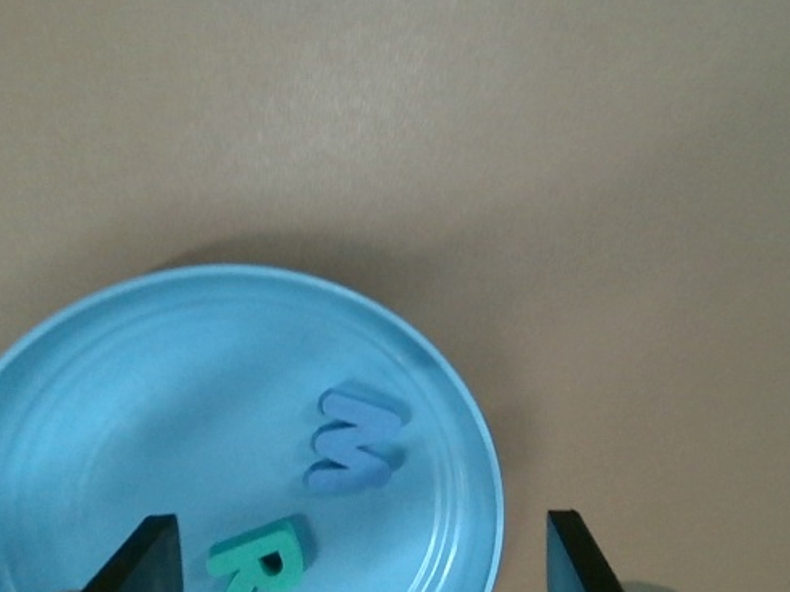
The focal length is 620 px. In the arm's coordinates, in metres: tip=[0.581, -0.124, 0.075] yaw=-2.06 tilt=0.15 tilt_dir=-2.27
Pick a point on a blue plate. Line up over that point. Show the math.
Blue plate: at (164, 396)
Spot straight below the gripper: (346, 424)
Offset right in the image ≈ -0.065 m
Offset up in the image ≈ 0.014 m
Image right, in the arm's axes = (cos(yaw), sin(yaw)) = (cos(-2.06), sin(-2.06)) = (-0.470, -0.883)
Image up, in the arm's axes = (-sin(yaw), cos(yaw)) = (0.883, -0.470)
Move = offset right · image right + offset up · image up = -0.065 · (-0.470, -0.883) + 0.014 · (0.883, -0.470) = (0.043, 0.051) m
Goal = tip + move = (0.581, -0.124) + (0.043, 0.051) = (0.624, -0.073) m
Length of the move = √(0.043² + 0.051²) = 0.067 m
Lined up before the move (within 0.02 m)? 0.067 ≥ 0.02, so no
